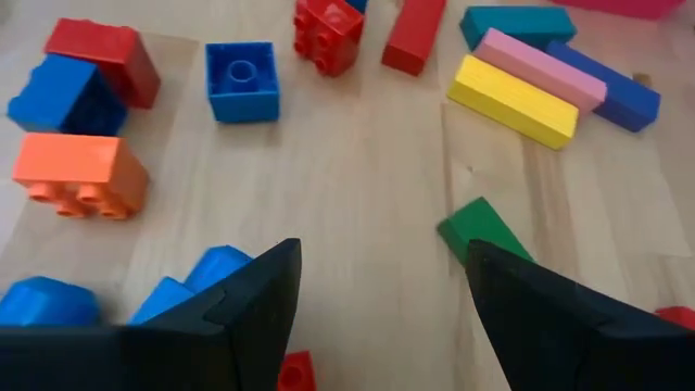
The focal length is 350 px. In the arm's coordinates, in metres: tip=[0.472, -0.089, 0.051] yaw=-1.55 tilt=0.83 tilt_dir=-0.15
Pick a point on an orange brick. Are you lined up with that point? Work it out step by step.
Orange brick: at (79, 175)
Going straight down, the gripper lands at: (352, 294)
Offset right in the image ≈ -0.105 m
Offset up in the image ≈ 0.031 m
Image right, in the arm's axes = (cos(yaw), sin(yaw)) = (cos(-1.55), sin(-1.55)) = (0.021, -1.000)
Image up, in the arm's axes = (-sin(yaw), cos(yaw)) = (1.000, 0.021)
Move = offset right × image right + offset up × image up = -0.105 × (0.021, -1.000) + 0.031 × (1.000, 0.021) = (0.029, 0.106) m
Target = tip + move = (0.472, -0.089) + (0.029, 0.106) = (0.501, 0.017) m
Length of the move = √(0.029² + 0.106²) = 0.110 m
Lined up (within 0.02 m)? 0.110 ≥ 0.02, so no
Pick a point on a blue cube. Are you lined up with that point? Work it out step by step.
Blue cube: at (241, 78)
Going straight down, the gripper lands at: (352, 294)
Offset right in the image ≈ -0.059 m
Offset up in the image ≈ 0.098 m
Image right, in the arm's axes = (cos(yaw), sin(yaw)) = (cos(-1.55), sin(-1.55)) = (0.021, -1.000)
Image up, in the arm's axes = (-sin(yaw), cos(yaw)) = (1.000, 0.021)
Move = offset right × image right + offset up × image up = -0.059 × (0.021, -1.000) + 0.098 × (1.000, 0.021) = (0.097, 0.061) m
Target = tip + move = (0.472, -0.089) + (0.097, 0.061) = (0.569, -0.028) m
Length of the move = √(0.097² + 0.061²) = 0.115 m
Lined up (within 0.02 m)? 0.115 ≥ 0.02, so no
